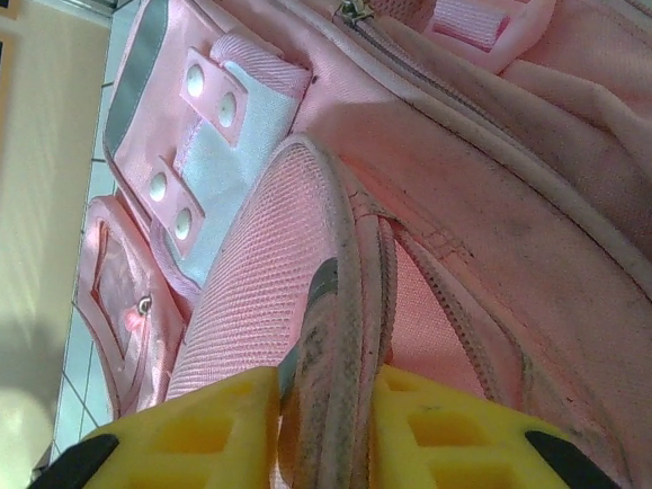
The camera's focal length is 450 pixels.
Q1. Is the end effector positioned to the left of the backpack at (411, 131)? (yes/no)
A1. Yes.

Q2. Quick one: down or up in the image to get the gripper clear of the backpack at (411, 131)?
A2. Down.

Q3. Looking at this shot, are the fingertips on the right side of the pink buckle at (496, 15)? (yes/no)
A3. No.

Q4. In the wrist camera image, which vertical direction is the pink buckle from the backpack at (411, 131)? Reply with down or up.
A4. Up.

